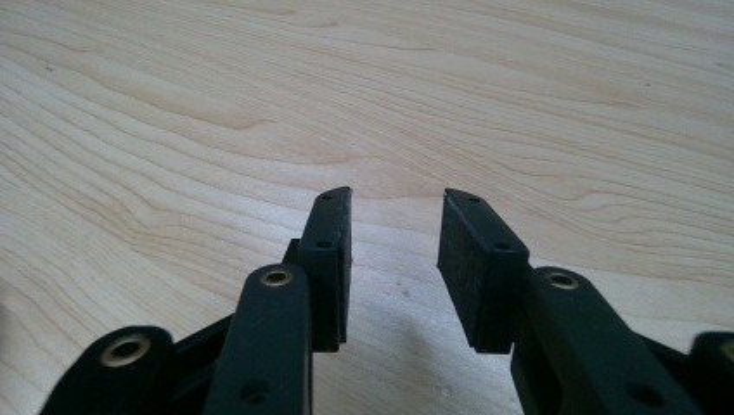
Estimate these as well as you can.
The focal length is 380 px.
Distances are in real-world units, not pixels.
The spot at pixel 153,189 lies at a distance from the spot at pixel 480,275 of about 14.3 centimetres.
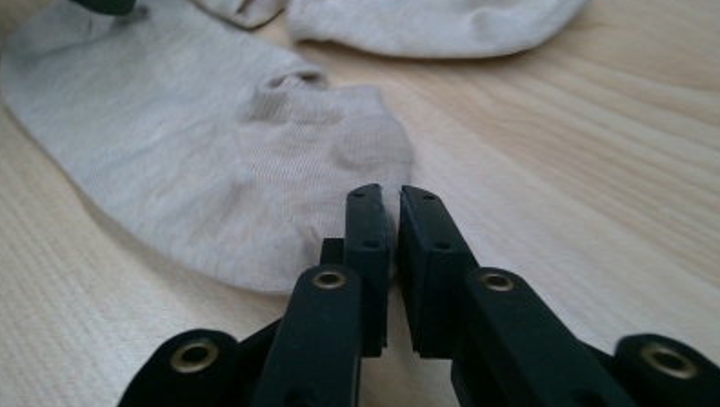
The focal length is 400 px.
The spot at pixel 682,287 lies at a distance from the spot at pixel 150,80 of about 18.4 centimetres.
